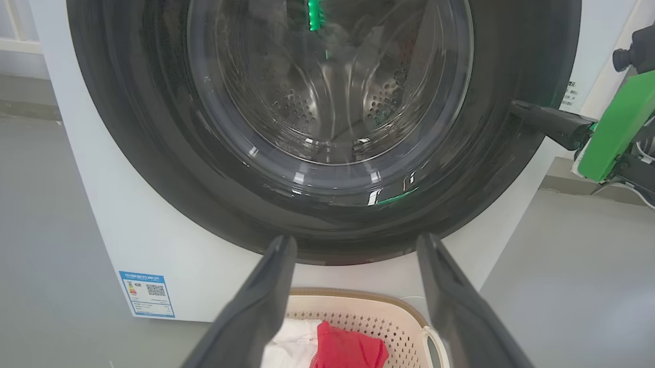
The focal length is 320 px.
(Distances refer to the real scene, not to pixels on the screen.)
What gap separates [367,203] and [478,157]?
0.152 meters

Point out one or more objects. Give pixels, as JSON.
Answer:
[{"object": "glossy black door", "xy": [129, 154]}]

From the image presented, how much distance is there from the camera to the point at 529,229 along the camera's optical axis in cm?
105.3

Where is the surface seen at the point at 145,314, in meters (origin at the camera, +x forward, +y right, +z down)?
(0.543, -0.317, 0.228)

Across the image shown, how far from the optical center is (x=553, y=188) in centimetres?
126.7

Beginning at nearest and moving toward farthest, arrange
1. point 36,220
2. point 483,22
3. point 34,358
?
point 483,22
point 34,358
point 36,220

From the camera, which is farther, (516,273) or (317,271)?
(516,273)

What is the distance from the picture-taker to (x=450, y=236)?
17.06 inches

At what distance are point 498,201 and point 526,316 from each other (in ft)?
1.664

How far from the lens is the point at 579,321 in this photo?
28.41 inches

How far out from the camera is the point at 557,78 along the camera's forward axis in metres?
0.307

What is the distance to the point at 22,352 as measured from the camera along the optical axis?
45.5 cm

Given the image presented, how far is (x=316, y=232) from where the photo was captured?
42.1 cm

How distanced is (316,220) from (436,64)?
24.3 centimetres

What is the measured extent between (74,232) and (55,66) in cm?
46.1

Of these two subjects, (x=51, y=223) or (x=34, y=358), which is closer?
(x=34, y=358)

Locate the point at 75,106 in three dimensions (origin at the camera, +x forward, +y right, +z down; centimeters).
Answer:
(36.4, -27.6, -8.5)

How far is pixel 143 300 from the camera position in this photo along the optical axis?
0.528 metres
